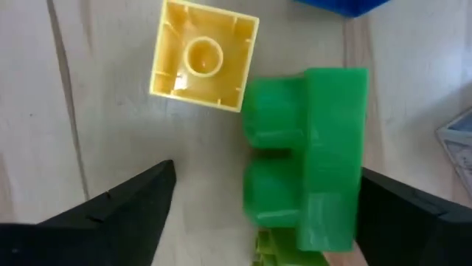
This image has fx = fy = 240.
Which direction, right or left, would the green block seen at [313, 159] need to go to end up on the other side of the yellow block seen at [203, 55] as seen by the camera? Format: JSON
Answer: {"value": "left"}
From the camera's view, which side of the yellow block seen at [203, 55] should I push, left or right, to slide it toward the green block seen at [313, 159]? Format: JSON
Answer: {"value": "left"}
